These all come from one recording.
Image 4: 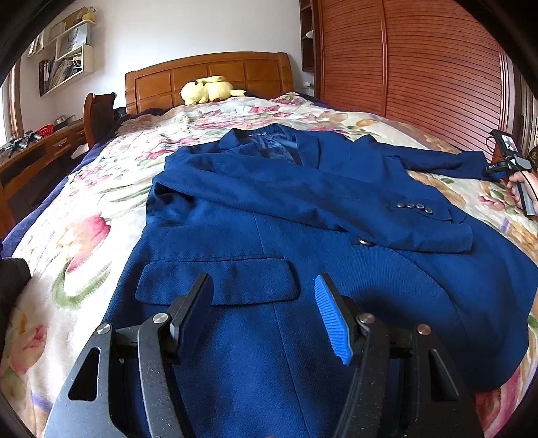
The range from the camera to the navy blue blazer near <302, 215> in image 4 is 21.5 cm.
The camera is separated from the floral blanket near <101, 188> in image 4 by 36.1 cm.
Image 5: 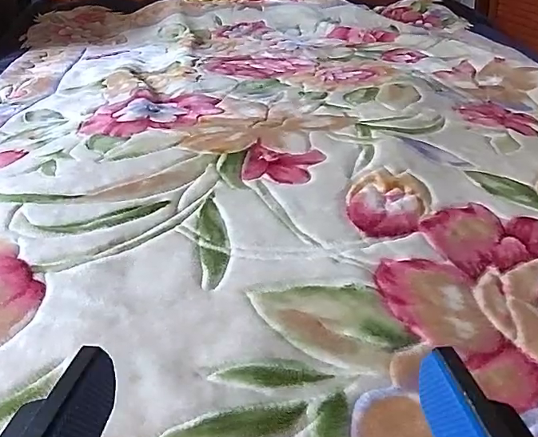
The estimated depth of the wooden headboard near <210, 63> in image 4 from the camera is 127.4 cm.
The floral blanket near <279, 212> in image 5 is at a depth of 43.8 cm.
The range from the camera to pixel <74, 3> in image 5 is 142.4 cm.
